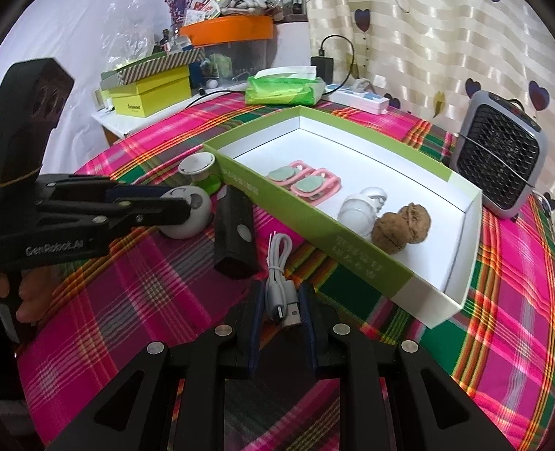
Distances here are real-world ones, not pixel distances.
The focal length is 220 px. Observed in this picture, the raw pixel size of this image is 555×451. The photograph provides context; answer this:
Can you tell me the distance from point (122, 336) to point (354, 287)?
0.159m

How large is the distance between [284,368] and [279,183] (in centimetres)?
12.9

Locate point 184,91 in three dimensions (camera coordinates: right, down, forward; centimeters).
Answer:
(-23.5, -33.7, 45.7)

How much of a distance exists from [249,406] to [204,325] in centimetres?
5.5

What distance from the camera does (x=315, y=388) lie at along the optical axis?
95 mm

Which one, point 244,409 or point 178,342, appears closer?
point 244,409

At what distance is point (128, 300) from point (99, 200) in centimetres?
7.9

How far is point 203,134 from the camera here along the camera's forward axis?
0.978ft

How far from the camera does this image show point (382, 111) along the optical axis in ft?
1.193

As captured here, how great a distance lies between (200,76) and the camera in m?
0.547

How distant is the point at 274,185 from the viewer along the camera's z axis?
0.491 feet

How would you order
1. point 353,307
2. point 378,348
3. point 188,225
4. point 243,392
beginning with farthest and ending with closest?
1. point 188,225
2. point 353,307
3. point 243,392
4. point 378,348

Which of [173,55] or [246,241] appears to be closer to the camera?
[246,241]

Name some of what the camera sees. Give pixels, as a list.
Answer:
- coiled white USB cable (280, 281)

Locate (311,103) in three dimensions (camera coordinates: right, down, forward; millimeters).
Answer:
(58, -210, 341)

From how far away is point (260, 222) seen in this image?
0.173m

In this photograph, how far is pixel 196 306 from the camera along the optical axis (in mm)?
129

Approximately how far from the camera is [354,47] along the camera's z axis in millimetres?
382
